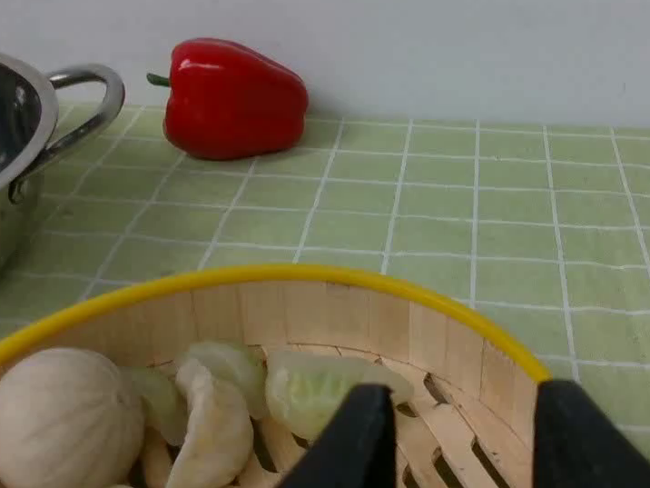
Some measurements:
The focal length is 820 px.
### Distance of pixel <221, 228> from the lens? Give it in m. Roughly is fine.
Close to 0.48 m.

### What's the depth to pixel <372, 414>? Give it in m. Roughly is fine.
It's roughly 0.10 m from the lens.

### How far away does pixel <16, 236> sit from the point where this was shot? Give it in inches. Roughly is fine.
Roughly 17 in.

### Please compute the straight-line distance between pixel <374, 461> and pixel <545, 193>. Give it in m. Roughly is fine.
Roughly 0.43 m.

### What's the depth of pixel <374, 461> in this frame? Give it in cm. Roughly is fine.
Maybe 9 cm.

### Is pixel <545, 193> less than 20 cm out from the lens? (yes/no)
no

